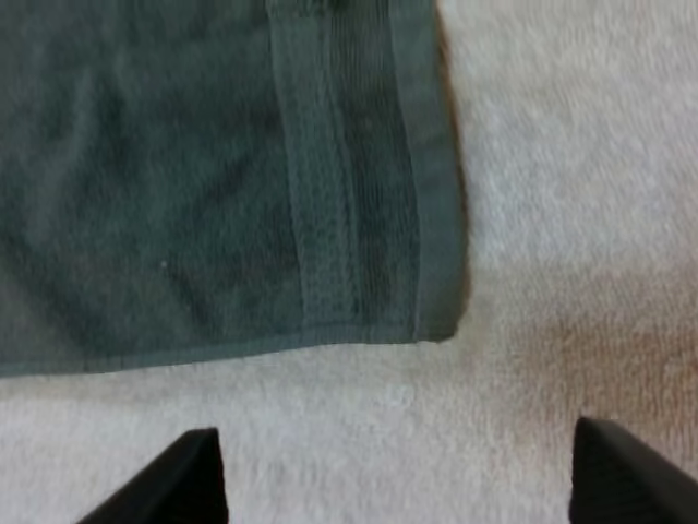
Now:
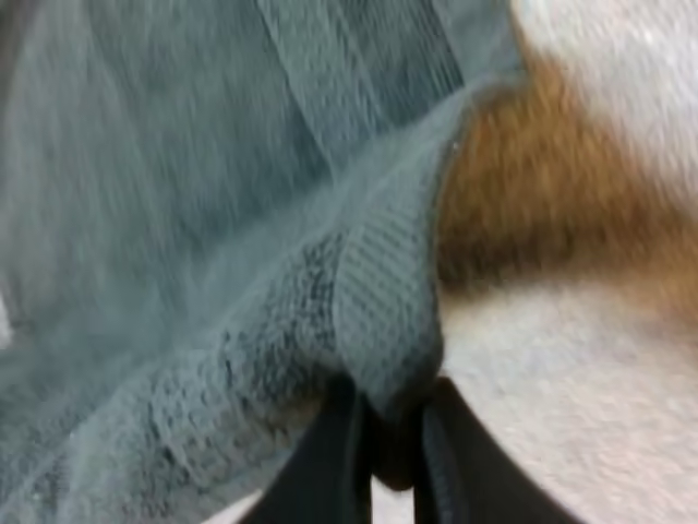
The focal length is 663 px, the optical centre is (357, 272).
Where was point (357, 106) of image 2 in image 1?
[326, 64]
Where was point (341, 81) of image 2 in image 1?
[319, 42]
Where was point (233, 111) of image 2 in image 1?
[217, 39]
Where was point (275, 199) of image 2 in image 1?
[234, 119]
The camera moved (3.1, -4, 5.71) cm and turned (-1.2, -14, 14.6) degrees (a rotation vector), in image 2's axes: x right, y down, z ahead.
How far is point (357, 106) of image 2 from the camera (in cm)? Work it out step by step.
In image 1: (326, 64)
Lens distortion: small
With the camera's turn undone = (326, 64) rotated by (1.2, 14, -14.6) degrees = (434, 41)
Parallax in x = 434 - 357 = 77 px
Pixels from centre = 434 - 357 = 77 px
Depth = (focal length · move right - pixels from centre · move ahead) / parallax = (663 · 3.1 - 77 · 5.71) / 77 = (2055.3 - 439.67) / 77 = 1615.63 / 77 = 21.0 cm
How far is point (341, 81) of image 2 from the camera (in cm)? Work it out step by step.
In image 1: (319, 42)
Lens distortion: small
With the camera's turn undone = (319, 42) rotated by (1.2, 14, -14.6) degrees = (421, 22)
Parallax in x = 421 - 341 = 80 px
Pixels from centre = 421 - 357 = 64 px
Depth = (focal length · move right - pixels from centre · move ahead) / parallax = (663 · 3.1 - 64 · 5.71) / 80 = (2055.3 - 365.44) / 80 = 1689.86 / 80 = 21.1 cm
